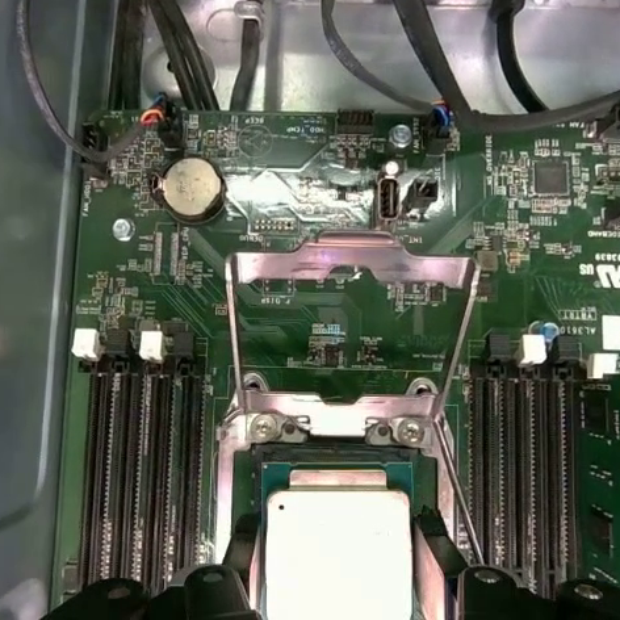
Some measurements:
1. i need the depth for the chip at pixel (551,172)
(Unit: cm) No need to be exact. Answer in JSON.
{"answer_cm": 18}
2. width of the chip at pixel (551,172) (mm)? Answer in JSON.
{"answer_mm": 12}
